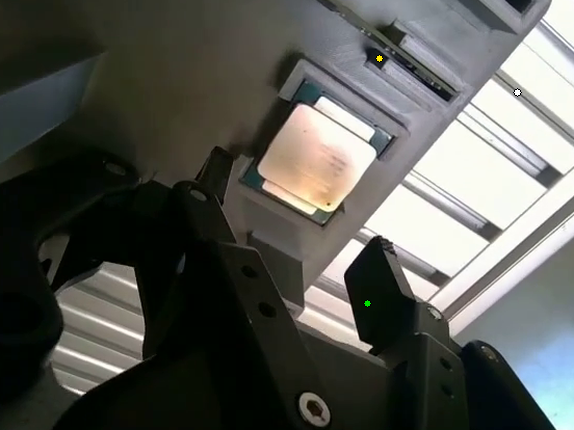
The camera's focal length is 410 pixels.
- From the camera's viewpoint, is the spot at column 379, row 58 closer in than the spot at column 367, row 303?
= no
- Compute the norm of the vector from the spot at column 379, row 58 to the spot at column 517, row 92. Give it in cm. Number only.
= 7.4
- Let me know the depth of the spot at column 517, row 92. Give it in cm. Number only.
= 18.9
